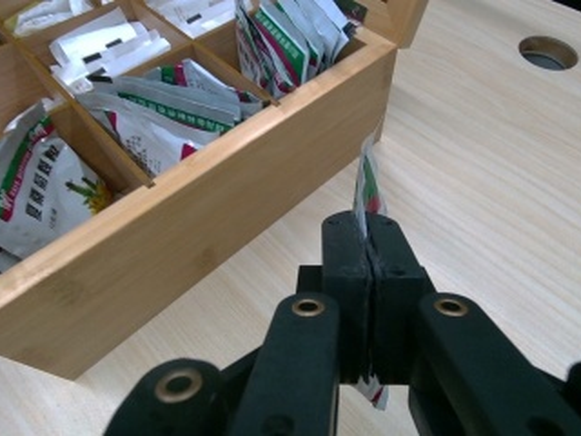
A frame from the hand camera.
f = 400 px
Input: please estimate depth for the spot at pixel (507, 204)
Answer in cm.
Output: About 24.2cm.
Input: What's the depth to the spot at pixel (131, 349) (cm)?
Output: About 20.5cm.
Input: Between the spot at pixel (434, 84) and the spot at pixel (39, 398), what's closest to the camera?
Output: The spot at pixel (39, 398).
